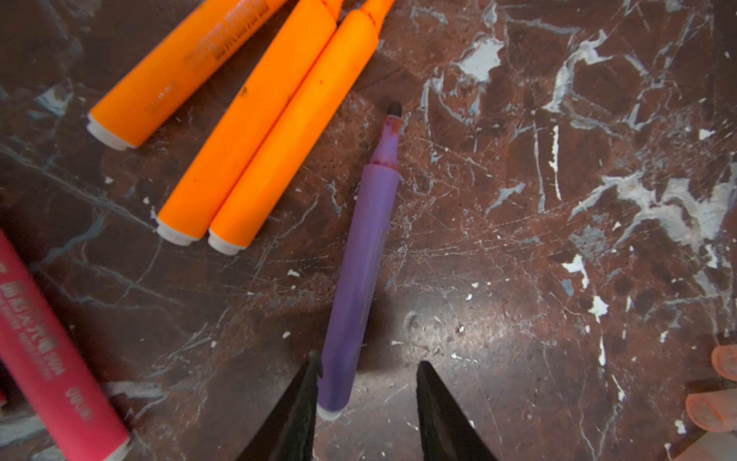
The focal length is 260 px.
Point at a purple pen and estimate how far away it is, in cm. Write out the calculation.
Pixel: (359, 271)
Edges: (343, 256), (380, 265)
Apparent size = sqrt((380 - 343)**2 + (265 - 256)**2) = 38 px
True size ~ 1.5 cm
Distance from the camera = focal length * true size / apparent size = 260 * 1.5 / 38 = 10.3 cm
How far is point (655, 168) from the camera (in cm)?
12.5
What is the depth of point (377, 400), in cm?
12.0
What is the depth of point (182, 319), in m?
0.109
